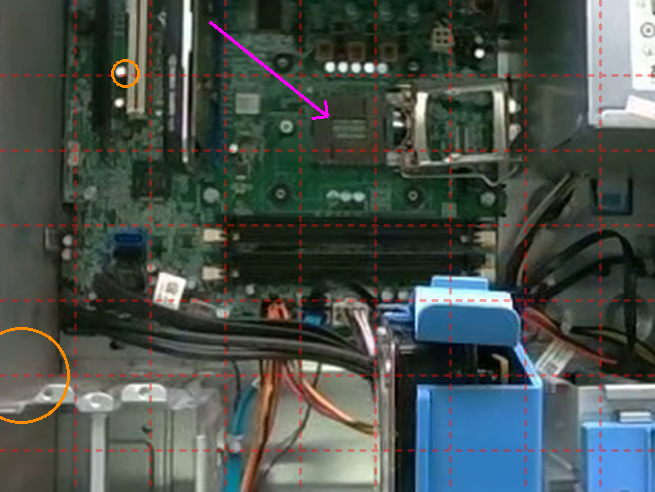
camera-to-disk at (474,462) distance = 13.0 cm
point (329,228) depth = 46.0 cm
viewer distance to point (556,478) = 34.1 cm
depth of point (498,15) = 47.0 cm
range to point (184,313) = 39.0 cm
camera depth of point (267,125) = 46.8 cm
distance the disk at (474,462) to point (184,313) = 27.6 cm
